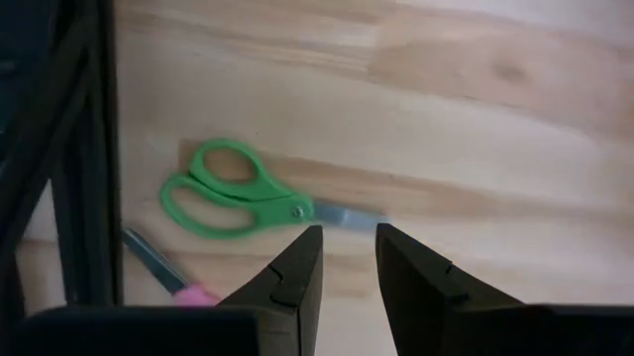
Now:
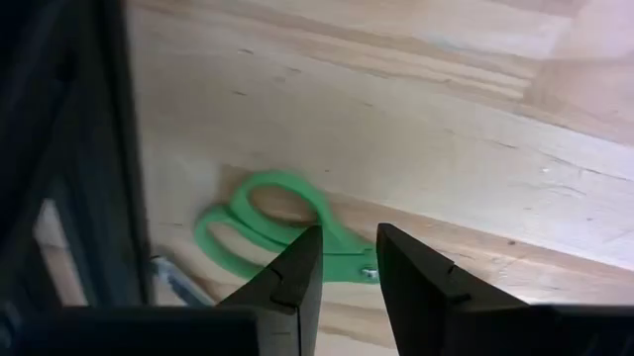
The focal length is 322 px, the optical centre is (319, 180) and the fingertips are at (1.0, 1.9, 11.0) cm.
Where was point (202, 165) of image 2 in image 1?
[166, 140]
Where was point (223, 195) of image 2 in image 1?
[182, 164]
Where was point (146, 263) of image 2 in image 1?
[117, 241]
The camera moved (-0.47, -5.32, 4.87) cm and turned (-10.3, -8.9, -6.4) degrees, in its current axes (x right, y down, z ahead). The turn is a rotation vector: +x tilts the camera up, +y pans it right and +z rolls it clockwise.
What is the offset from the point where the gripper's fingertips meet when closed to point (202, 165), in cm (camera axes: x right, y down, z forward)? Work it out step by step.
Match in image 1: (166, 140)
Lens distortion: small
Corrected for the turn = (166, 140) rotated by (10.3, 8.9, 6.4) degrees = (227, 69)
Parallax in y = 69 − 165 = -96 px
Pixels from centre = 69 − 180 = -111 px
Depth = (focal length × move down − pixels from centre × move ahead) / parallax = (322 × (-5.32) − (-111) × 4.87) / (-96) = (-1713.04 − (-540.57)) / (-96) = -1172.47 / (-96) = 12.2 cm
Right of the camera = (x − centre x) × depth / focal length = (202 − 319) × 12.2 / 322 = -4.4 cm
Down from the camera = (y − centre y) × depth / focal length = (165 − 180) × 12.2 / 322 = -0.6 cm
Offset = (right, down, depth) − fingertips = (-4.4, -0.6, 12.2) − (1.0, 1.9, 11.0) = (-5.4, -2.5, 1.2) cm
Between the fingers? no
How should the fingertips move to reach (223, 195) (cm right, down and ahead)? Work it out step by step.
Match in image 1: (182, 164)
Lens distortion: small
Corrected for the turn = (182, 164) rotated by (10.3, 8.9, 6.4) degrees = (241, 95)
Parallax in y = 95 − 195 = -100 px
Pixels from centre = 95 − 180 = -85 px
Depth = (focal length × move down − pixels from centre × move ahead) / parallax = (322 × (-5.32) − (-85) × 4.87) / (-100) = (-1713.04 − (-413.95)) / (-100) = -1299.09 / (-100) = 13.0 cm
Right of the camera = (x − centre x) × depth / focal length = (223 − 319) × 13.0 / 322 = -3.9 cm
Down from the camera = (y − centre y) × depth / focal length = (195 − 180) × 13.0 / 322 = 0.6 cm
Offset = (right, down, depth) − fingertips = (-3.9, 0.6, 13.0) − (1.0, 1.9, 11.0) = (-4.9, -1.3, 2.0) cm
Between the fingers? no
